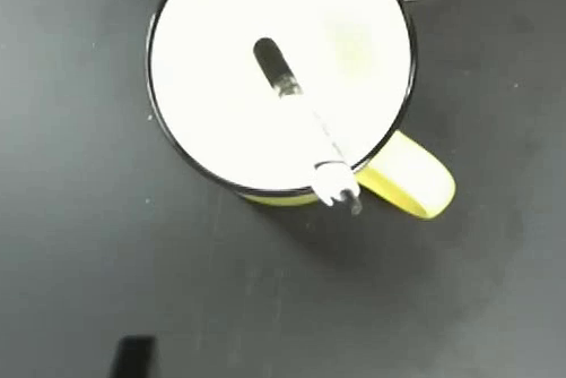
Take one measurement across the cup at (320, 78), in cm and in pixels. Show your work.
Real span ~ 9.2 cm
Endpoints: (159, 122), (416, 53)
Span in the image = sqrt((416 - 159)**2 + (122 - 53)**2) = 266 px
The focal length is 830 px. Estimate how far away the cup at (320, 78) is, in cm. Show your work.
Distance from the camera = focal length * real span / span in the image = 830 * 9.2 / 266 = 28.7 cm
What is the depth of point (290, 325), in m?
0.374
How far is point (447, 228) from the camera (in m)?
0.369
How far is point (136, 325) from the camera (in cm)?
38.1
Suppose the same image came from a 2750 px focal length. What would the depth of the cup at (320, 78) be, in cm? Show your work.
Distance from the camera = focal length * real span / span in the image = 2750 * 9.2 / 266 = 95.1 cm
